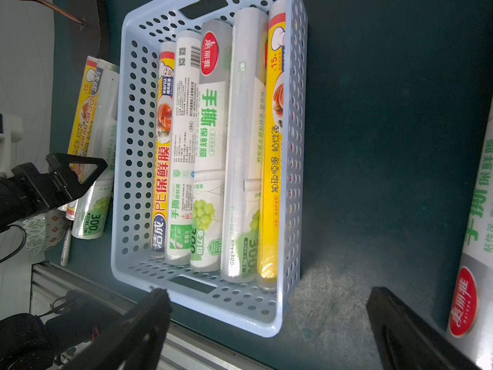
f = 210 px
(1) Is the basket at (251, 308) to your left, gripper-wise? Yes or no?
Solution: Yes
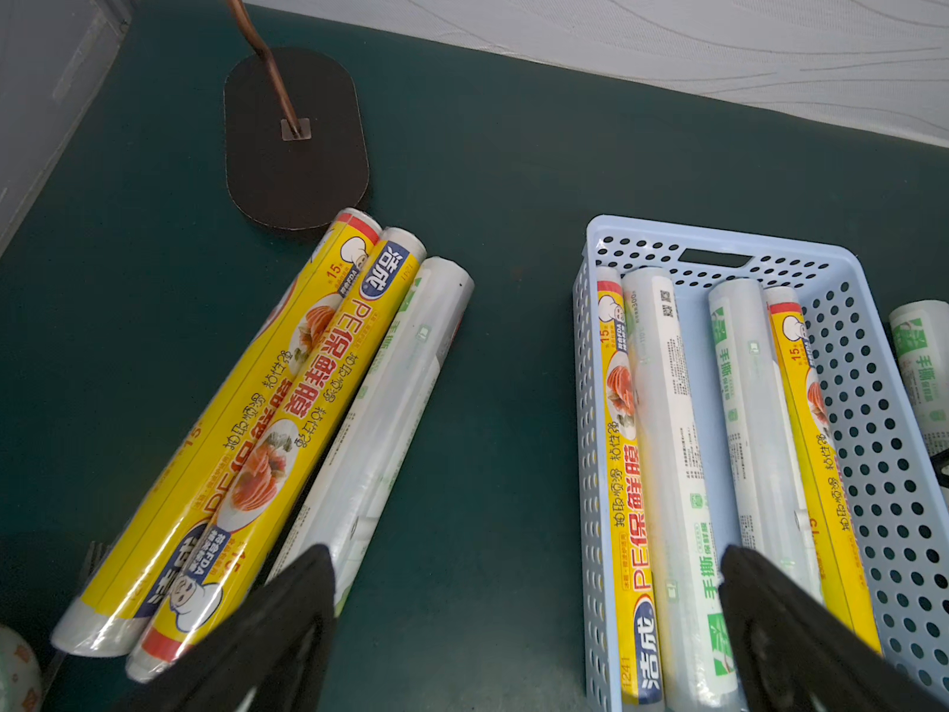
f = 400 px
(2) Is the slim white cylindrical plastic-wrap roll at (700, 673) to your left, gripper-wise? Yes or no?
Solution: No
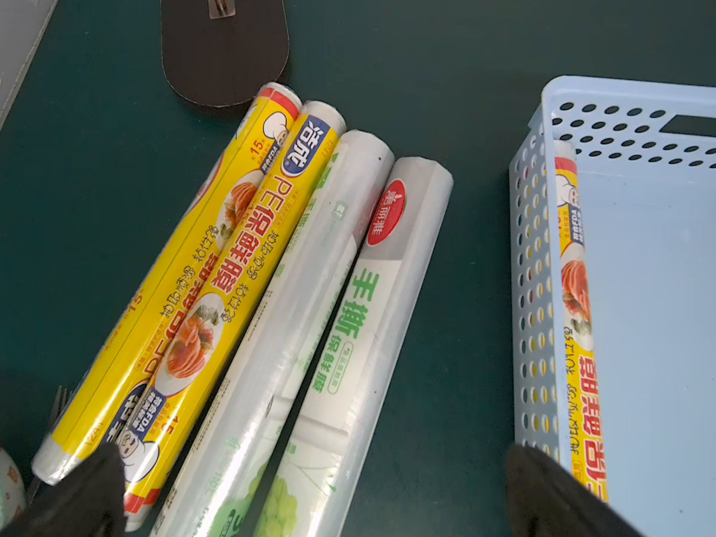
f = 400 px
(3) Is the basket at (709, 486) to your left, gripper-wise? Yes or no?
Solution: No
